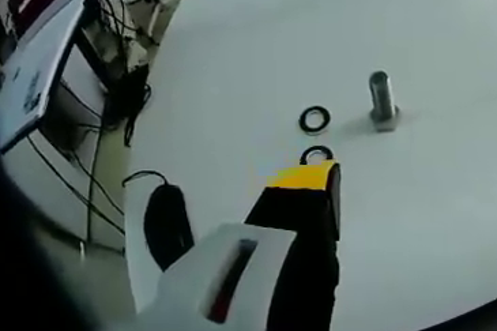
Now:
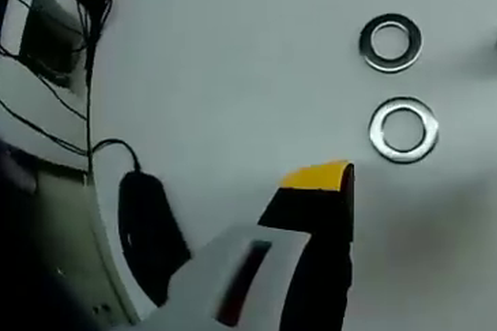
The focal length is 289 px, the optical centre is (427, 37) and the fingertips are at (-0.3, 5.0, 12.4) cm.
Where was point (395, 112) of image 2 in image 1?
[314, 154]
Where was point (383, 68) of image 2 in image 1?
[310, 133]
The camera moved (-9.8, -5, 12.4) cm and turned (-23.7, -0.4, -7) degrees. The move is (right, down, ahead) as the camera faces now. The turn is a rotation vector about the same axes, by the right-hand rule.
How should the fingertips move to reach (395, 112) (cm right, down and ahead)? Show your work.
Match in image 1: (314, 154)
Lens distortion: too large to triangulate
Depth ≈ 15.0 cm
Right of the camera = (x − centre x) × depth ÷ focal length = (395 − 427) × 15.0 ÷ 289 = -1.7 cm
Down from the camera = (y − centre y) × depth ÷ focal length = (112 − 37) × 15.0 ÷ 289 = 3.9 cm
From the fingertips = (right, down, depth) − fingertips = (-1.7, 3.9, 15.0) − (-0.3, 5.0, 12.4) = (-1.4, -1.1, 2.6) cm
Would closing now pinch that exact spot? no
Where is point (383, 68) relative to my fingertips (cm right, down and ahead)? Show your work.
Match in image 1: (310, 133)
Lens distortion: too large to triangulate
Depth ≈ 15.8 cm
Right of the camera = (x − centre x) × depth ÷ focal length = (383 − 427) × 15.8 ÷ 289 = -2.4 cm
Down from the camera = (y − centre y) × depth ÷ focal length = (68 − 37) × 15.8 ÷ 289 = 1.7 cm
From the fingertips = (right, down, depth) − fingertips = (-2.4, 1.7, 15.8) − (-0.3, 5.0, 12.4) = (-2.1, -3.3, 3.4) cm
Would closing now pinch that exact spot? no
